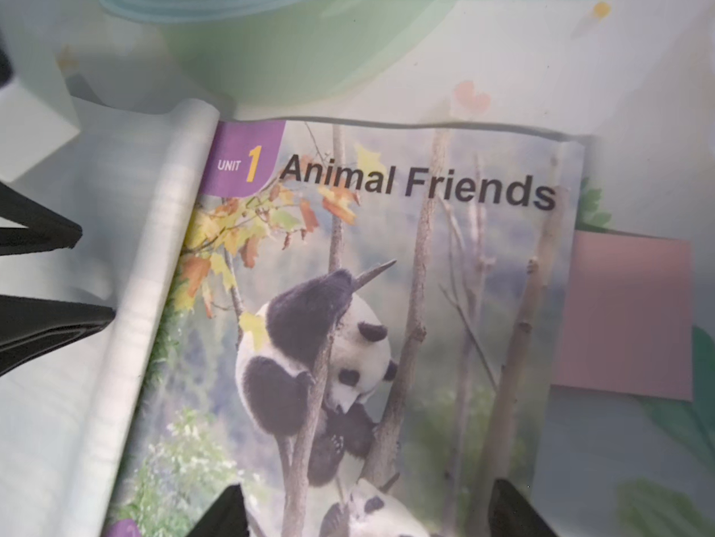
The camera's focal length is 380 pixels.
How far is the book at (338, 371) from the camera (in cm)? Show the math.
Real size ~ 16.7 cm
Edges: (151, 342), (545, 404)
Size in pixels = sqrt((545 - 151)**2 + (404 - 342)**2) = 399 px
Depth = focal length * real size / size in pixels = 380 * 16.7 / 399 = 15.9 cm
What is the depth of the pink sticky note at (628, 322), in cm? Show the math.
Real size ~ 5.2 cm
Edges: (622, 392), (636, 237)
Size in pixels = sqrt((636 - 622)**2 + (392 - 237)**2) = 156 px
Depth = focal length * real size / size in pixels = 380 * 5.2 / 156 = 12.7 cm
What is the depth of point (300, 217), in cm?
16.7
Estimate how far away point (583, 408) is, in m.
0.134
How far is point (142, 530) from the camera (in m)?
0.163
